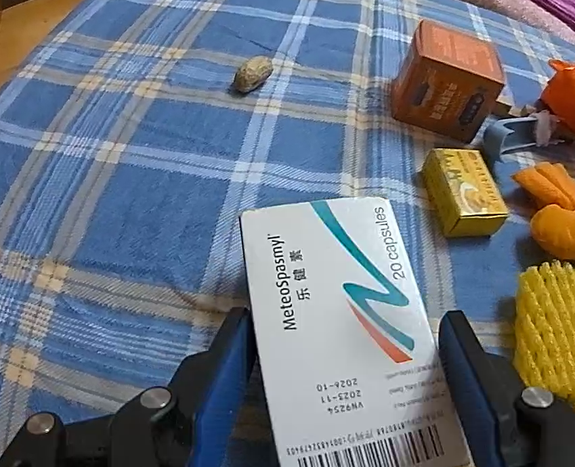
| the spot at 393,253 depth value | 5 inches |
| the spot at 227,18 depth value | 10 inches |
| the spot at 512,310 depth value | 6 inches |
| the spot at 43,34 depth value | 48 inches |
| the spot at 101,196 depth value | 7 inches |
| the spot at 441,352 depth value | 4 inches |
